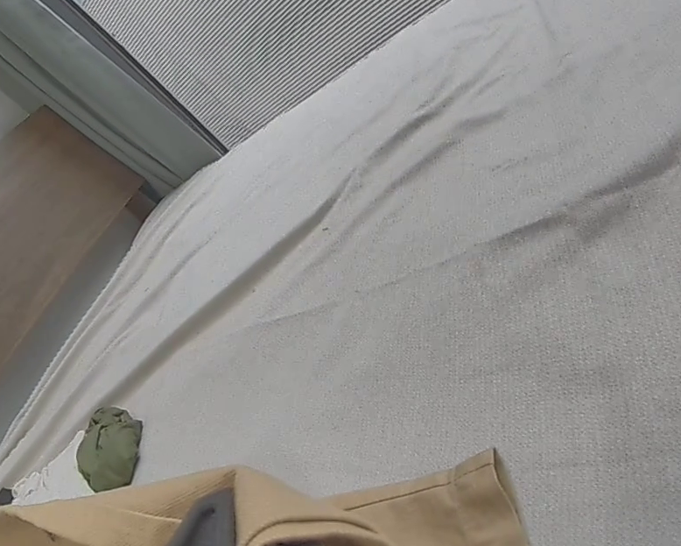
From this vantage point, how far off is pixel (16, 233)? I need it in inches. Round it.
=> Estimated at 37 in.
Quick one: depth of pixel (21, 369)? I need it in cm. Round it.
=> I'd estimate 87 cm.
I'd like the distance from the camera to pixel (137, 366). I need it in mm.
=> Estimated at 528 mm.
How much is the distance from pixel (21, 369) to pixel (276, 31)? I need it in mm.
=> I'd say 1002 mm.
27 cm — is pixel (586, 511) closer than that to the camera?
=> Yes.
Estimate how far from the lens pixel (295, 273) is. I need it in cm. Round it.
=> About 45 cm.
